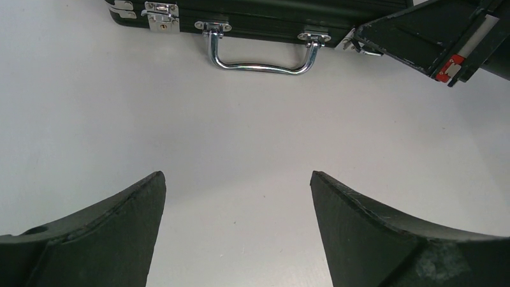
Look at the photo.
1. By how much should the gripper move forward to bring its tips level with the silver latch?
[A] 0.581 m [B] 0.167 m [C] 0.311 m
B
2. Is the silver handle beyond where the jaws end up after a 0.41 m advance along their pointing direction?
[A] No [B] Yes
A
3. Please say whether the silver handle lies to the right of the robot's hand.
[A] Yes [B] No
A
